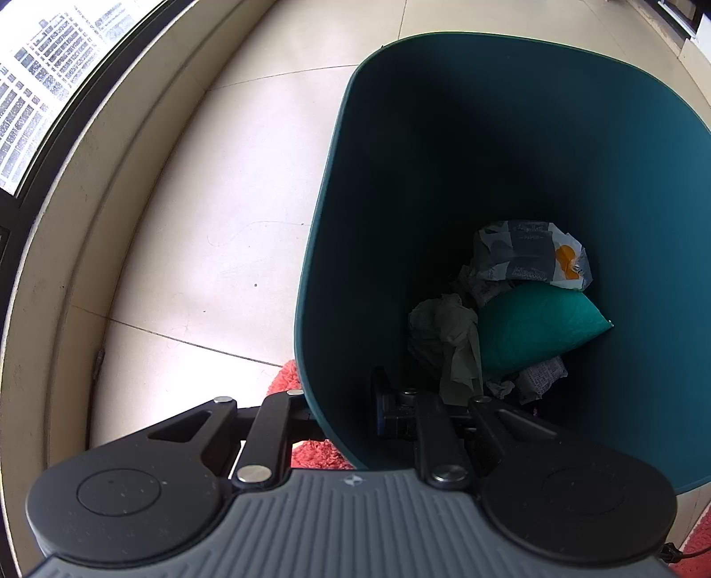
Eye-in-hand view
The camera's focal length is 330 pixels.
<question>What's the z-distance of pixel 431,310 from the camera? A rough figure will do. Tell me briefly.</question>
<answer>Somewhere near 13 inches.</answer>
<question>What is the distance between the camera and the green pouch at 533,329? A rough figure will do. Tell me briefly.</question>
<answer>Somewhere near 11 inches.</answer>
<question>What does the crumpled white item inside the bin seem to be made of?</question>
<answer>Thin paper or tissue</answer>
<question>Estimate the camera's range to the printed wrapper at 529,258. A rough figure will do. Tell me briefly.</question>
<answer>Roughly 11 inches from the viewpoint.</answer>
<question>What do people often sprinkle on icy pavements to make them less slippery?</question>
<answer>Salt or grit</answer>
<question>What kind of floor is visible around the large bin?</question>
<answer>It is a pale, cream-coloured tiled floor.</answer>
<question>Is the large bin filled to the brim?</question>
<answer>No, there are only a few items at the bottom of it.</answer>
